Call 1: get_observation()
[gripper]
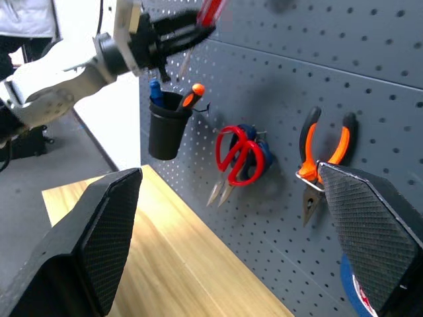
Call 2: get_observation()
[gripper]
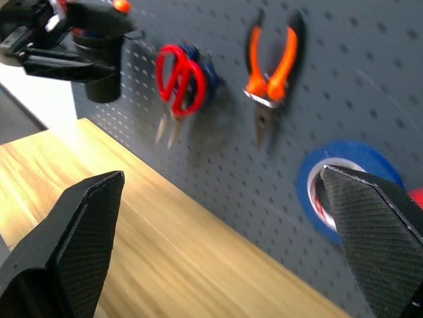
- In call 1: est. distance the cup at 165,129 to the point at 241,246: 27.3 centimeters
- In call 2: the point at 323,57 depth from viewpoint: 28.3 centimeters
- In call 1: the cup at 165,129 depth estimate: 45.3 centimeters
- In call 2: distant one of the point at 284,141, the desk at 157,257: the desk at 157,257
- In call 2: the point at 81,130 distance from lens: 70.8 centimeters
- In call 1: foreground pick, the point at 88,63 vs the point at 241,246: the point at 88,63
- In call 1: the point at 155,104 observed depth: 44.3 centimeters
